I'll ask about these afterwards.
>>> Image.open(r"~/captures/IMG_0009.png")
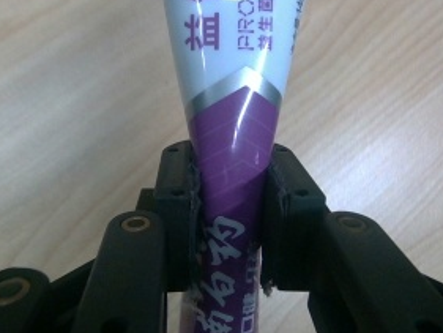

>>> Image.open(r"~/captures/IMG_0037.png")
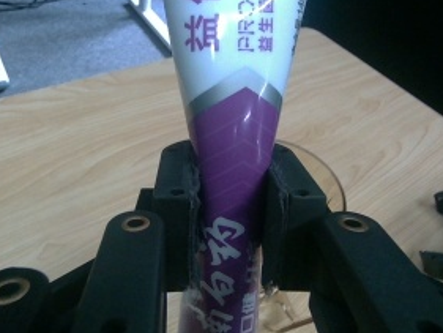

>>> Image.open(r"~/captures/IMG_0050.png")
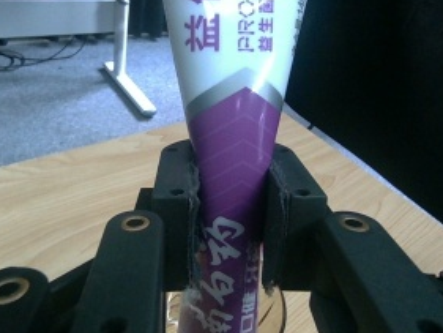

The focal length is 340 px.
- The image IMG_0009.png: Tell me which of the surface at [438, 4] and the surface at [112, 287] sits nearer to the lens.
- The surface at [112, 287]
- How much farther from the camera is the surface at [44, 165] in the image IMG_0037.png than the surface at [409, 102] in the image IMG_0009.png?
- 95 millimeters
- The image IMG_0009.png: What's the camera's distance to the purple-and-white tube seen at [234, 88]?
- 80 millimeters
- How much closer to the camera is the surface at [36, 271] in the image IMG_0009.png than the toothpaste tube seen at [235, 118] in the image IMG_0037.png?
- 20 millimeters
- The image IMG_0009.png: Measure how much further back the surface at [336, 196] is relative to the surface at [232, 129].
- 110 millimeters
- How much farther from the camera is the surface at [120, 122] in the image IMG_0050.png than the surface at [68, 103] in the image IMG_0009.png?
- 1292 millimeters
